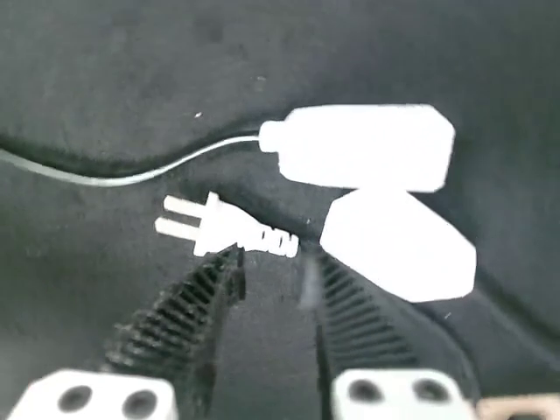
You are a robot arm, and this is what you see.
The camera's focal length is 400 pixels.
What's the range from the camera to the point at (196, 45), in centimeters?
13.4
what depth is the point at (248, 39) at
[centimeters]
13.2
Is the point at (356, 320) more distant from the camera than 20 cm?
No.
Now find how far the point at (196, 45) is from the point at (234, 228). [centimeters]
6.7
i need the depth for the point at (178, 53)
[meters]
0.136
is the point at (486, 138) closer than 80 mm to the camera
No.
